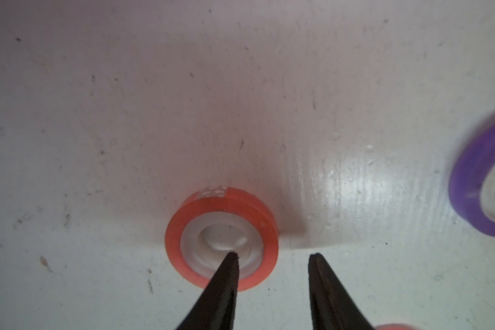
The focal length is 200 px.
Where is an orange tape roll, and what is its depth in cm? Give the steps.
Position in the image: (221, 220)
Edge pixels: (165, 233), (278, 241)
Span in the image = sqrt((278 - 165)**2 + (241 - 233)**2) = 113 px
Actual span ~ 5.5 cm
Depth = focal length * actual span / span in the image = 200 * 5.5 / 113 = 9.7 cm
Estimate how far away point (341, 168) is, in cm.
9.0
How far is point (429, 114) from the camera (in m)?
0.082
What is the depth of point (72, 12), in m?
0.071
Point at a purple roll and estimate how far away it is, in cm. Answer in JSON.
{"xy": [472, 198], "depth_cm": 8.6}
